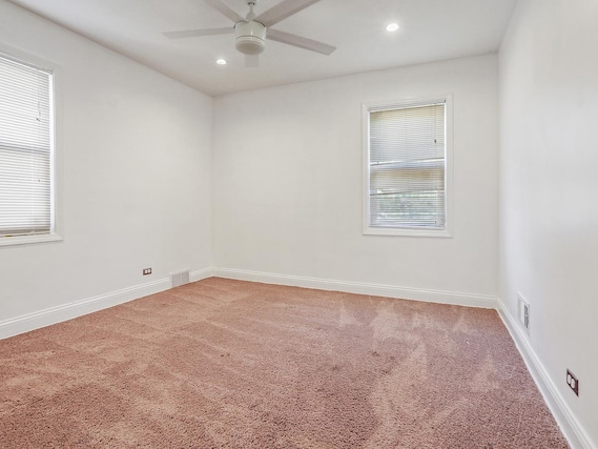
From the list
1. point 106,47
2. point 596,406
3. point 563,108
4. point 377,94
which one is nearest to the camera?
point 596,406

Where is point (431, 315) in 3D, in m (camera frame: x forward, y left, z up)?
(3.29, -1.33, -0.92)

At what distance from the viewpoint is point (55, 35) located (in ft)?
9.39

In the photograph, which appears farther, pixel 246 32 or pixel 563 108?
pixel 246 32

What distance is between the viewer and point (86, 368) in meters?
2.13

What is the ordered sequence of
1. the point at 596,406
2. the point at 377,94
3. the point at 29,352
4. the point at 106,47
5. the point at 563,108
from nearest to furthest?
the point at 596,406 < the point at 563,108 < the point at 29,352 < the point at 106,47 < the point at 377,94

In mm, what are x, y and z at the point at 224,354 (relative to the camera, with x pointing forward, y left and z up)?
(2369, 554, -965)

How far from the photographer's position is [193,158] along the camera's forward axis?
4575 mm

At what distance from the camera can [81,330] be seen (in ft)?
9.12

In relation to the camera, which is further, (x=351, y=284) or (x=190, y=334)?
(x=351, y=284)

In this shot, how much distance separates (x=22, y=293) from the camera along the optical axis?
2692 mm

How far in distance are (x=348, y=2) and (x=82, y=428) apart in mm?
3325

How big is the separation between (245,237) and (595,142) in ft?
13.0

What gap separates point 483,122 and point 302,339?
2.95 meters

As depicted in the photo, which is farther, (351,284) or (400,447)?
(351,284)

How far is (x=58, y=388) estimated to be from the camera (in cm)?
188

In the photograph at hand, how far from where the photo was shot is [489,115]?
138 inches

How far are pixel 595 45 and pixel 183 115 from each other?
4170 mm

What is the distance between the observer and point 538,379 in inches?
79.3

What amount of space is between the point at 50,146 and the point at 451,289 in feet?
14.2

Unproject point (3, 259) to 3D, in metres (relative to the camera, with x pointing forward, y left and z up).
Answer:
(2.57, 2.43, -0.29)

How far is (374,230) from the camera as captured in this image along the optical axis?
4.01 metres

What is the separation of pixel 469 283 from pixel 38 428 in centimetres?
382
